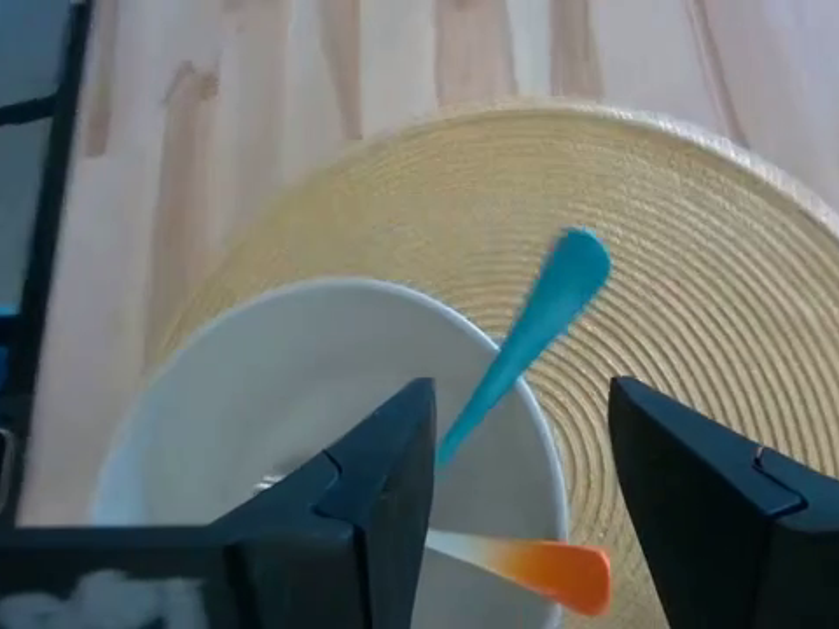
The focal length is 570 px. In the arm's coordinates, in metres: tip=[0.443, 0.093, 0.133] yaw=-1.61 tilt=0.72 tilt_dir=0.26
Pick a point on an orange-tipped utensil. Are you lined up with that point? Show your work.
Orange-tipped utensil: at (556, 568)
Spot straight below the gripper: (589, 458)
Offset right in the image ≈ -0.006 m
Offset up in the image ≈ -0.035 m
Image right, in the arm's axes = (cos(yaw), sin(yaw)) = (cos(-1.61), sin(-1.61)) = (-0.039, -0.999)
Image up, in the arm's axes = (-sin(yaw), cos(yaw)) = (0.999, -0.039)
Move = offset right × image right + offset up × image up = -0.006 × (-0.039, -0.999) + (-0.035) × (0.999, -0.039) = (-0.035, 0.007) m
Target = tip + move = (0.443, 0.093) + (-0.035, 0.007) = (0.408, 0.100) m
Length of the move = √((-0.035)² + 0.007²) = 0.036 m
Lined up (within 0.02 m)? 0.036 ≥ 0.02, so no
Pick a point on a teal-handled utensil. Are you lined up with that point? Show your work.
Teal-handled utensil: at (575, 264)
Spot straight below the gripper: (589, 458)
Offset right in the image ≈ 0.005 m (measured in the arm's xy plane; from this camera angle, the point appears left of the landing spot)
Offset up in the image ≈ 0.050 m
Image right, in the arm's axes = (cos(yaw), sin(yaw)) = (cos(-1.61), sin(-1.61)) = (-0.039, -0.999)
Image up, in the arm's axes = (-sin(yaw), cos(yaw)) = (0.999, -0.039)
Move = offset right × image right + offset up × image up = 0.005 × (-0.039, -0.999) + 0.050 × (0.999, -0.039) = (0.050, -0.007) m
Target = tip + move = (0.443, 0.093) + (0.050, -0.007) = (0.493, 0.086) m
Length of the move = √(0.050² + (-0.007)²) = 0.050 m
Lined up (within 0.02 m)? 0.050 ≥ 0.02, so no
